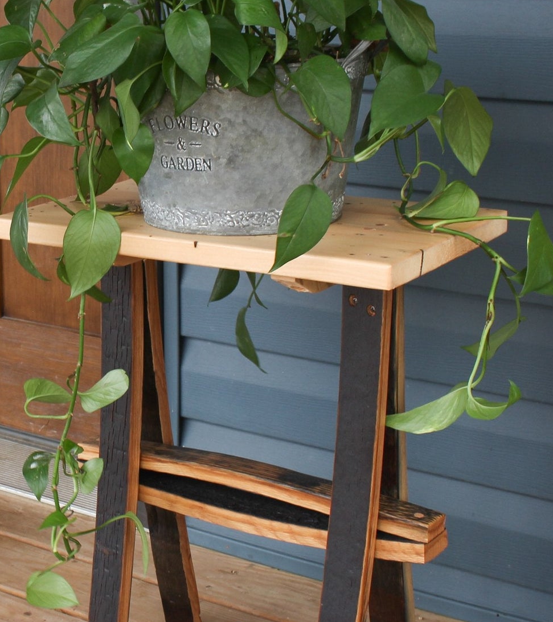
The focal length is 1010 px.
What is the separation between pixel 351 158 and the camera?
1.19 metres

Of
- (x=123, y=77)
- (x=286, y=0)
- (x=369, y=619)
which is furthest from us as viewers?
(x=286, y=0)

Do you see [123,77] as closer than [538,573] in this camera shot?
Yes

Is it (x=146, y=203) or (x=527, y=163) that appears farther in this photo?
(x=527, y=163)

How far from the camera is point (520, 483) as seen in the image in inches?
63.5

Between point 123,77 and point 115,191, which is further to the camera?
point 115,191

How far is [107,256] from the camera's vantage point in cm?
113

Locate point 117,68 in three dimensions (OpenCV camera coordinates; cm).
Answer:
(-17, -26, 108)

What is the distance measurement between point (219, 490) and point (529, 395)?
52 cm

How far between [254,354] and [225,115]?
0.46 meters

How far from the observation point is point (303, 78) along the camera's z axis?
1081mm

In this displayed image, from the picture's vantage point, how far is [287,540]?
129 cm

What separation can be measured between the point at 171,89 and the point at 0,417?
56.5 inches

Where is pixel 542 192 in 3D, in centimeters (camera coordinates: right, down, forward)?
(39, -18, 152)

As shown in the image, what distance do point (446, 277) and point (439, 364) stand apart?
142 mm

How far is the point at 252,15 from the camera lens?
1.07 m

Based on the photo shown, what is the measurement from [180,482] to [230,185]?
1.48 feet

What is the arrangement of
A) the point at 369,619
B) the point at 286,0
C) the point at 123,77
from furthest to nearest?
the point at 286,0, the point at 369,619, the point at 123,77

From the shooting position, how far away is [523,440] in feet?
5.24

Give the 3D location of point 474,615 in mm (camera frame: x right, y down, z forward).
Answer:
(329, 507, 1693)

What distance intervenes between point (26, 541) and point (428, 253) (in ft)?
3.63

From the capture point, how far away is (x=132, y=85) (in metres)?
1.12

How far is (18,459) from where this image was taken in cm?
223
